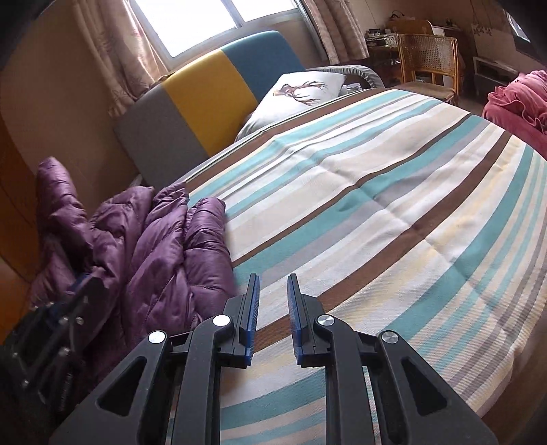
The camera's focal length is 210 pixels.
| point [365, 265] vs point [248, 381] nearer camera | Point [248, 381]. |
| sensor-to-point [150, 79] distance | 82 cm. |
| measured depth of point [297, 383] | 11 cm. |
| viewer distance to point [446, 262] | 12 cm. |
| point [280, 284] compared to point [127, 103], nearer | Point [280, 284]. |
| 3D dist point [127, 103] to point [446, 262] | 143 cm. |
